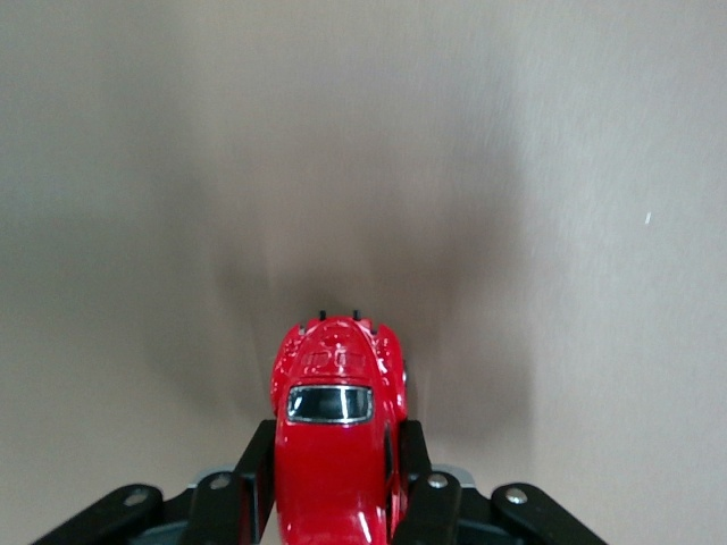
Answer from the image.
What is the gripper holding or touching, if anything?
A red toy car
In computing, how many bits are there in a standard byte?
Eight bits
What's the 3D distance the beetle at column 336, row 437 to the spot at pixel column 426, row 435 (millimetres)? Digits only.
53
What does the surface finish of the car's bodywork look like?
Smooth and glossy
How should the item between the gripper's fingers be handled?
Grip it gently by its sides so the glossy paint doesn't get scratched.
